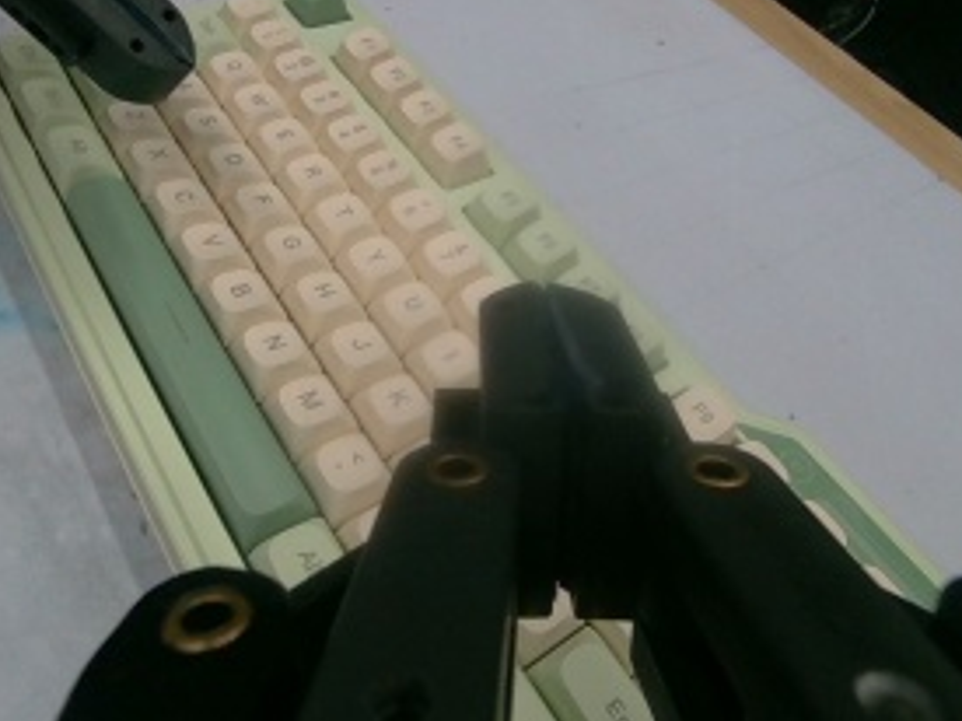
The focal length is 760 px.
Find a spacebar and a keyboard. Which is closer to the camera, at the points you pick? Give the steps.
Spacebar: at (253, 484), depth: about 16.6 cm
Keyboard: at (278, 222), depth: about 21.5 cm
Compare the depths: 16.6 < 21.5
Answer: spacebar
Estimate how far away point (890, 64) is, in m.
1.717
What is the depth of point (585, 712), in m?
0.150
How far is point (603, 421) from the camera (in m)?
0.079
